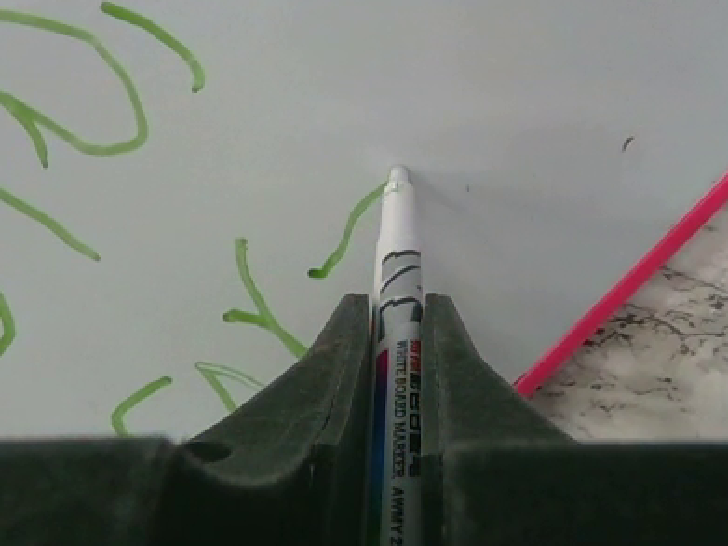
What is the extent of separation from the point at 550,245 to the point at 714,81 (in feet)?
0.193

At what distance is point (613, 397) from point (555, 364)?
1.04 inches

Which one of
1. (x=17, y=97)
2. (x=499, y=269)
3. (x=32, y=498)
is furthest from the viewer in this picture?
(x=499, y=269)

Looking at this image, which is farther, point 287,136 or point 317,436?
point 287,136

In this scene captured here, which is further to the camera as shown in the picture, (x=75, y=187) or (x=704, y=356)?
(x=704, y=356)

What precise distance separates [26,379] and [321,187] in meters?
0.095

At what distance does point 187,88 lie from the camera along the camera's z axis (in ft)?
0.550

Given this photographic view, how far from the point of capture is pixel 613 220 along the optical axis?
0.627 ft

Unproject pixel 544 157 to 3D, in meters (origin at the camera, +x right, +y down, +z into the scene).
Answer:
(0.046, -0.029, 0.181)

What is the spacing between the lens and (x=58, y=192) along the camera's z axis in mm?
178

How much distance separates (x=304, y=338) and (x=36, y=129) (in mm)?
84

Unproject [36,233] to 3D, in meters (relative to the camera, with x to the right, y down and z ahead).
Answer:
(-0.079, -0.010, 0.183)

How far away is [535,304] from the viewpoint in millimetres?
203

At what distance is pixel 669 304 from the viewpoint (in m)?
0.218

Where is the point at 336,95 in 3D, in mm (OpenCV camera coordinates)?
(-6, -41, 170)

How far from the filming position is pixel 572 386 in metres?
0.232

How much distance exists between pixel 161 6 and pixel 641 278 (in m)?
0.142

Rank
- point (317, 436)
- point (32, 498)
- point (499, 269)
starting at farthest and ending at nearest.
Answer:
point (499, 269) > point (317, 436) > point (32, 498)

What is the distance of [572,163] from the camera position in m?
0.182

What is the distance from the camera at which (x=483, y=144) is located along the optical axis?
7.01 inches

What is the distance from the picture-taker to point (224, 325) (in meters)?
0.200
